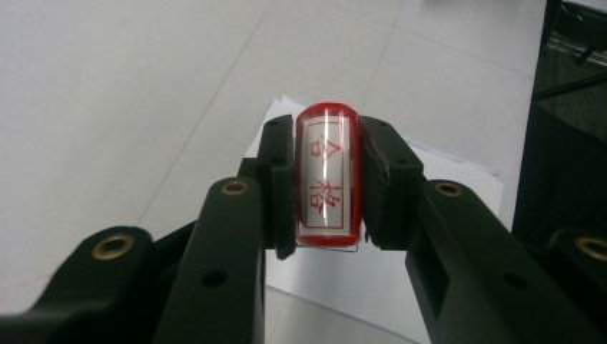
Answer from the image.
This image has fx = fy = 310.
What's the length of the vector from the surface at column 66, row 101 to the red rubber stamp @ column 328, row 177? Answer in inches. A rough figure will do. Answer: 7 in
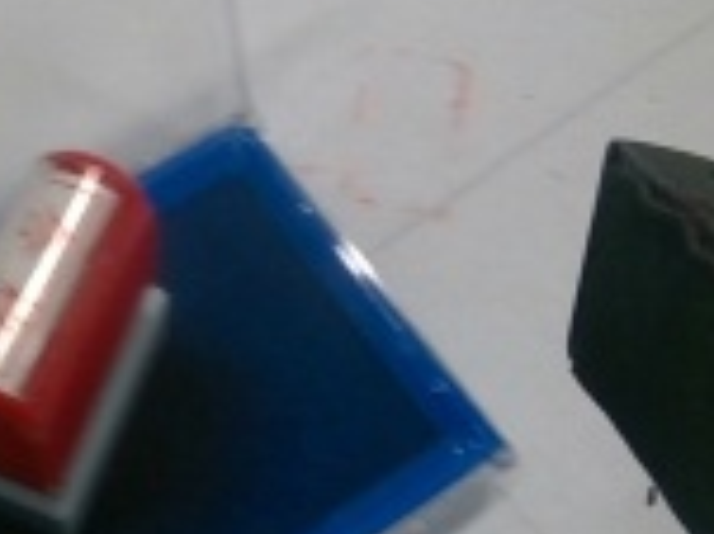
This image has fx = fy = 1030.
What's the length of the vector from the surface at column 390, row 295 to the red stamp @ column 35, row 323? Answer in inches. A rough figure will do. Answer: 4 in
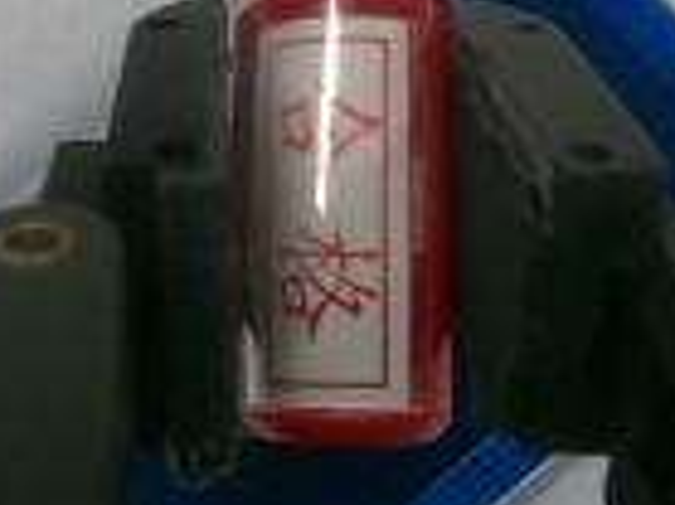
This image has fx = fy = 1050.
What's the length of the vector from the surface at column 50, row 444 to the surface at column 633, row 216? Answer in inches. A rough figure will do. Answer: 2 in
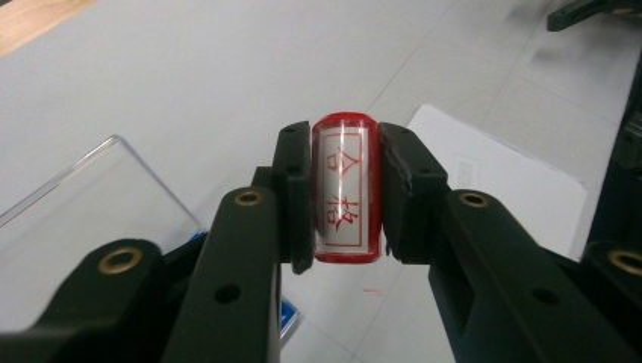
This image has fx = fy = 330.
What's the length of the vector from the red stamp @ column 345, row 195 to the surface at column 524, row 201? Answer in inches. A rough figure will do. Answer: 9 in
